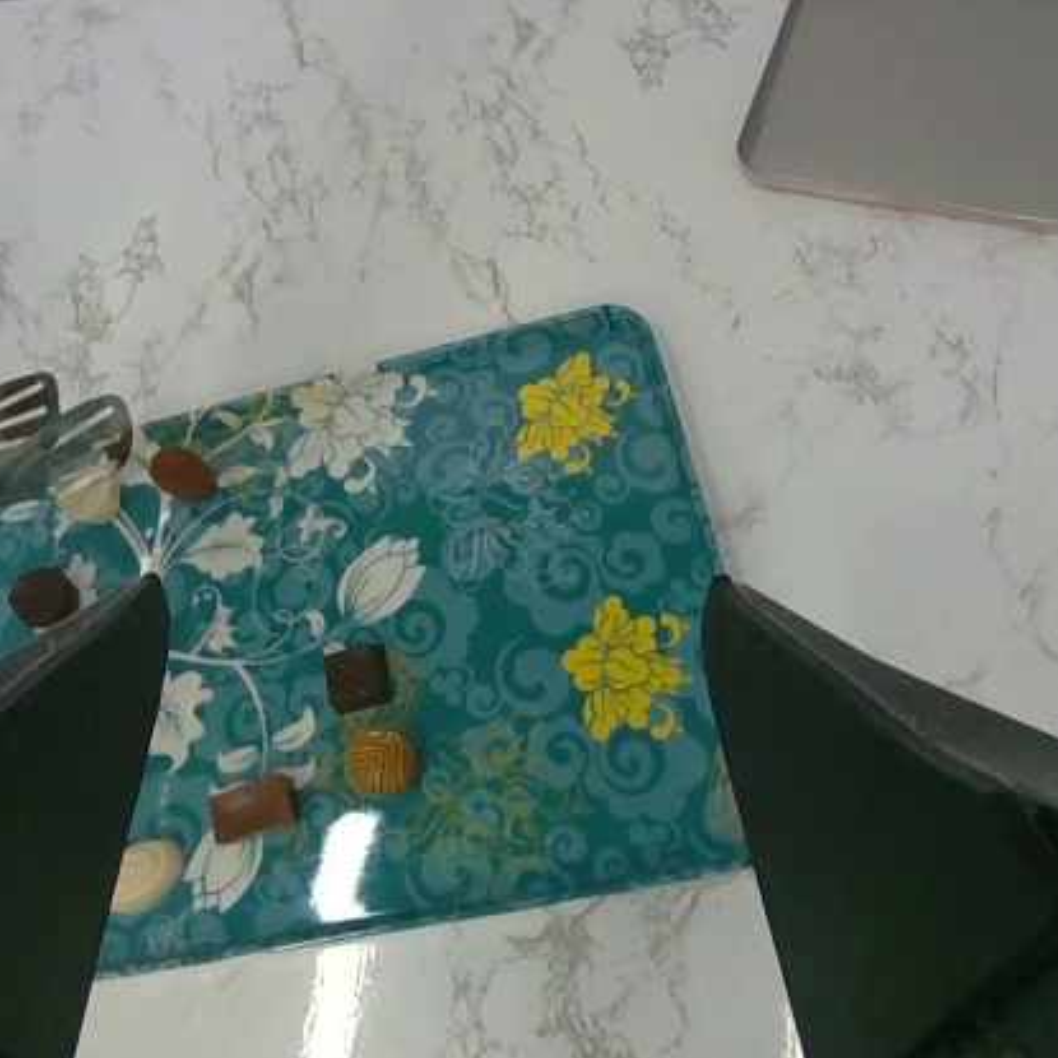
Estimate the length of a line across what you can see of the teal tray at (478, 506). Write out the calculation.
Physical size ≈ 26.6 cm
Edges: (280, 392), (413, 924)
Size in the image = √((413 − 280)² + (924 − 392)²) = 548 px
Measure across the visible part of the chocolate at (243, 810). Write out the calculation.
Physical size ≈ 3.8 cm
Edges: (212, 821), (294, 795)
Size in the image = √((294 − 212)² + (821 − 795)²) = 86 px
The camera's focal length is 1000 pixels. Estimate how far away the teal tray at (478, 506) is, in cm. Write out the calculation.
Depth = focal length × physical size / size in the image = 1000 × 26.6 / 548 = 48.5 cm
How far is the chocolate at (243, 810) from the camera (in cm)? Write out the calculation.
Depth = focal length × physical size / size in the image = 1000 × 3.8 / 86 = 44.2 cm
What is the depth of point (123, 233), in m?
0.621
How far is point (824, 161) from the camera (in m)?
0.516
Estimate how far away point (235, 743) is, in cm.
45.3
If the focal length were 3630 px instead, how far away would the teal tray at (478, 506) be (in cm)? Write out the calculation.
Depth = focal length × physical size / size in the image = 3630 × 26.6 / 548 = 176.2 cm
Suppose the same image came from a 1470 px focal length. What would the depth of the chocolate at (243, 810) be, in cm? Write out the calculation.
Depth = focal length × physical size / size in the image = 1470 × 3.8 / 86 = 65.0 cm
